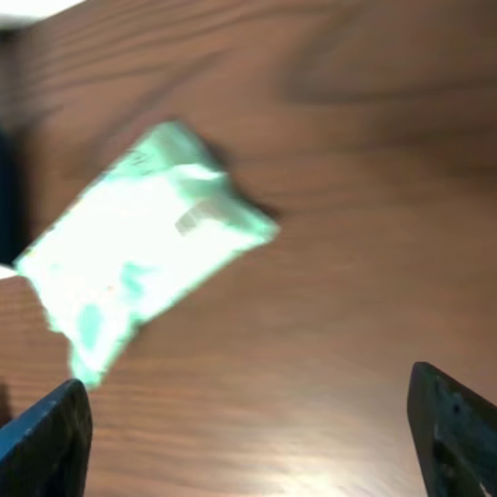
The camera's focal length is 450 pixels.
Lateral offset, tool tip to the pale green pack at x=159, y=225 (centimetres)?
3.7 cm left, approximately.
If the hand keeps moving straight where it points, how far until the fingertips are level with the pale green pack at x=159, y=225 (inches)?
5.0 in from the fingertips.
